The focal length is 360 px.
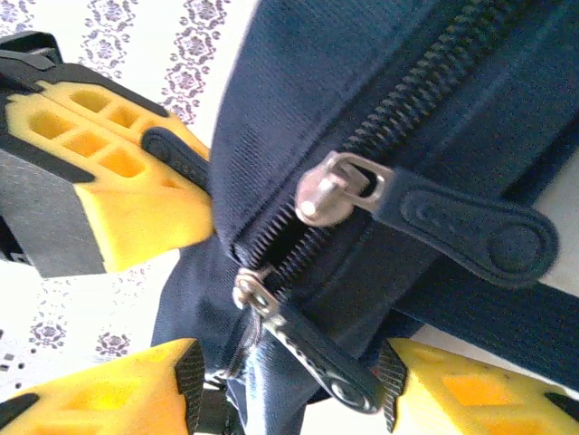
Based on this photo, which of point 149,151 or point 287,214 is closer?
point 287,214

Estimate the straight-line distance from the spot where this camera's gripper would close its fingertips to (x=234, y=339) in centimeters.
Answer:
2.5

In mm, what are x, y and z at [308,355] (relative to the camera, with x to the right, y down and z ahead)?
(4, 29, 77)

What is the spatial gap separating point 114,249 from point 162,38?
0.61 meters

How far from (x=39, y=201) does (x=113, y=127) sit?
3.3 cm

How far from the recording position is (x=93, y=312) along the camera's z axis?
0.72 metres

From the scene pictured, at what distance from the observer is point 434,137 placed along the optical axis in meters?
0.07

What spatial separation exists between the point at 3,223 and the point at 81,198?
0.158ft

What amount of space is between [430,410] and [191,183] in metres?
0.09

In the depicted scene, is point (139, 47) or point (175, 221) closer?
point (175, 221)

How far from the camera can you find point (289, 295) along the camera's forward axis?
0.261 ft

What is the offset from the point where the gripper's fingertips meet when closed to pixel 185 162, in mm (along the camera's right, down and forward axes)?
(-34, -54, 19)

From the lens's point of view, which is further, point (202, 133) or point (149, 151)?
point (202, 133)

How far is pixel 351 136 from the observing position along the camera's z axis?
6.8 cm

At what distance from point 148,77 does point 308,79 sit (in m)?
0.64

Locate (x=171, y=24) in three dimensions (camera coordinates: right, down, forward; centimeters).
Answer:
(-19.8, -33.0, 59.0)

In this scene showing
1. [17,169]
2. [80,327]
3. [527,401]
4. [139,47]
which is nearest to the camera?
[527,401]

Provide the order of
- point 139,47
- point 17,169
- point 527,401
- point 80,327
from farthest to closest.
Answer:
1. point 80,327
2. point 139,47
3. point 17,169
4. point 527,401

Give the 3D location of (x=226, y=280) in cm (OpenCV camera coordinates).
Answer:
(-1.9, 1.8, 10.7)

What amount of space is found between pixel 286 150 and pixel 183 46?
629 millimetres

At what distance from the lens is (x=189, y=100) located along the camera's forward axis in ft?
2.11

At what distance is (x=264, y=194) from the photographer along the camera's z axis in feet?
0.27

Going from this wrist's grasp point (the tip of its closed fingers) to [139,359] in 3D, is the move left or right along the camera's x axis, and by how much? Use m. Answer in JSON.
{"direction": "left", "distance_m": 0.034}

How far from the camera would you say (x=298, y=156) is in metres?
0.07

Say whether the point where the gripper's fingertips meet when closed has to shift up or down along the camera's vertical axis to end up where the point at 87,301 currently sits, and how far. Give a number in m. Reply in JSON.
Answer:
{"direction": "down", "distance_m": 0.125}

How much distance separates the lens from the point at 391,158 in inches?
2.64

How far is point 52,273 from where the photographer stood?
11.9cm
